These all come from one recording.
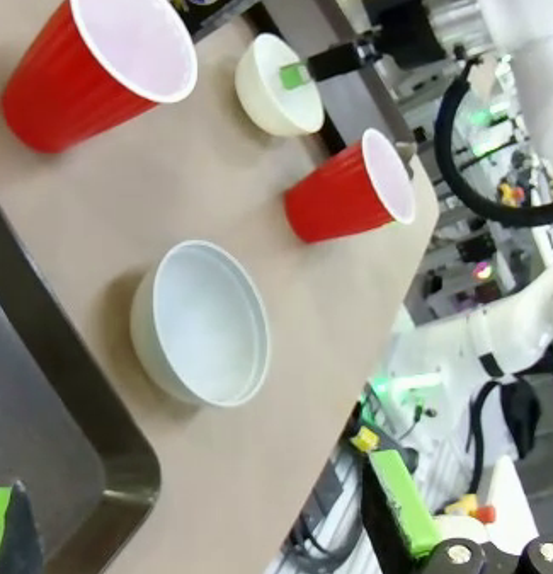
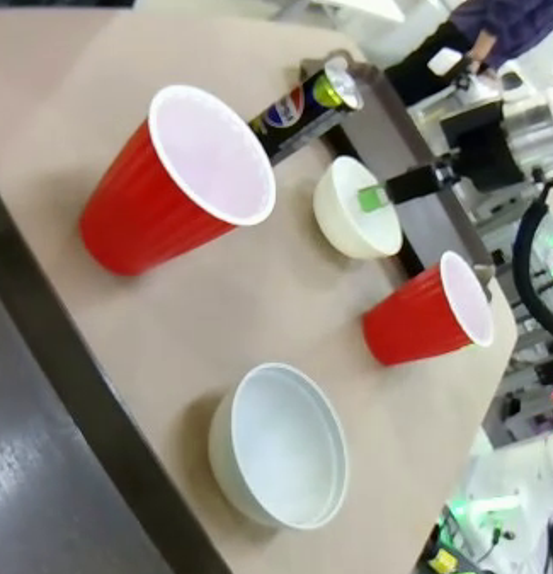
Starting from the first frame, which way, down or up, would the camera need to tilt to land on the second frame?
up
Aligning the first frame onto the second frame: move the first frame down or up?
down
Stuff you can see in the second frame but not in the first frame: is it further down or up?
up
